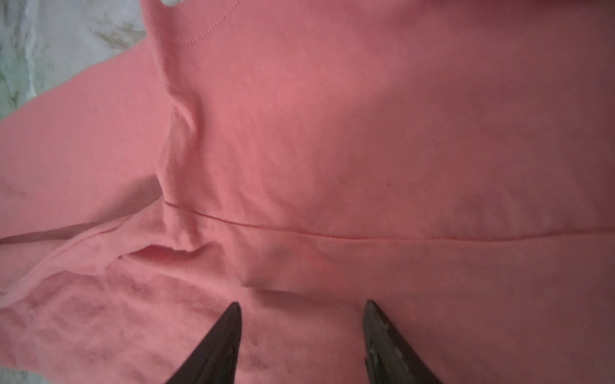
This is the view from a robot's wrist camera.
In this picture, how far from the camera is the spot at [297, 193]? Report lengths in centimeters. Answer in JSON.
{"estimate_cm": 10}
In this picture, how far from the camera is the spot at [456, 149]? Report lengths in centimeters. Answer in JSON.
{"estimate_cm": 8}
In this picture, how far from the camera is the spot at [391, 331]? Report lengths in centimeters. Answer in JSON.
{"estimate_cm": 7}
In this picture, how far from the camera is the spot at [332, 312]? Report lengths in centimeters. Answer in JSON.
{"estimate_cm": 9}
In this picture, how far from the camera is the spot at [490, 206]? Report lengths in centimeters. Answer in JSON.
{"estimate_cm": 8}
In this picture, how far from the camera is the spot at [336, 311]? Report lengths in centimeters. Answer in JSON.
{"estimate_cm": 9}
